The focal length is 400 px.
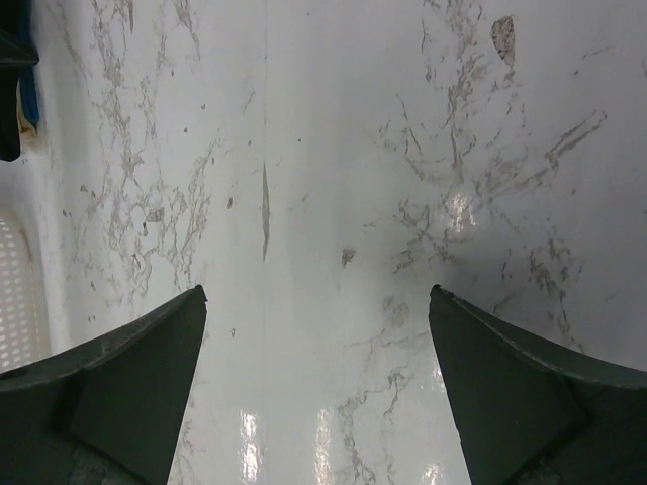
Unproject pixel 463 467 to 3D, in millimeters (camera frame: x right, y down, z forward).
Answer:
(56, 89, 156)

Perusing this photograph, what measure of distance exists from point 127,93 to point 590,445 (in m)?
0.319

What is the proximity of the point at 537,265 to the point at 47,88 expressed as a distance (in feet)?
1.478

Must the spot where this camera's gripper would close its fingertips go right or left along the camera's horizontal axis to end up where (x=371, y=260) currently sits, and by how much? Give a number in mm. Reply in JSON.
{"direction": "right", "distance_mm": 23}

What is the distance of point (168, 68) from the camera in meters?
0.247

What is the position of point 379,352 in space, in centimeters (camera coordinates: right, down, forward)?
(2.5, 4.8, 17.4)

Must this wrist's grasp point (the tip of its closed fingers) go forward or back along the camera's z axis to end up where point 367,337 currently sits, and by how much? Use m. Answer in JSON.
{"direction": "forward", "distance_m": 0.028}

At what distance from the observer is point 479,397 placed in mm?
103

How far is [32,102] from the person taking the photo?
0.404 m

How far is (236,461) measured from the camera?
25.9cm

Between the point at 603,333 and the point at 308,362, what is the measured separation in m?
0.129

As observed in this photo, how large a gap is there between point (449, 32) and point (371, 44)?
0.032m

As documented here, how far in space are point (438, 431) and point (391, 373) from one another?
2.9cm

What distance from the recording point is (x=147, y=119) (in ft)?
0.888

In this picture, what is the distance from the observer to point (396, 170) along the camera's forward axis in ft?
0.516

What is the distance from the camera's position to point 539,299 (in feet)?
0.428

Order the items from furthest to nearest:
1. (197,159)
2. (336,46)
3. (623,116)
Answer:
(197,159), (336,46), (623,116)

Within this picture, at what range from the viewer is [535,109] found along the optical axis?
0.406ft

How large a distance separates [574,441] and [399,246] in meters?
0.102

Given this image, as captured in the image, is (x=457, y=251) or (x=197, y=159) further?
(x=197, y=159)

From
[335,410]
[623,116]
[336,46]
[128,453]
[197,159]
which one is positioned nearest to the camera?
[128,453]

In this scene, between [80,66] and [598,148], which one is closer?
[598,148]

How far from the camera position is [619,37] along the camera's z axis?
10.9 centimetres

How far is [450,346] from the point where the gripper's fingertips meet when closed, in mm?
50

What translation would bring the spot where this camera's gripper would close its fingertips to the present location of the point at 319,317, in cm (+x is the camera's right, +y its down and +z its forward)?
(0.1, 1.6, 4.5)

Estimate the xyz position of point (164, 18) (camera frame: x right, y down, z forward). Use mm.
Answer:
(-98, -140, 243)

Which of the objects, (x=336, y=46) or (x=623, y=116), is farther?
(x=336, y=46)
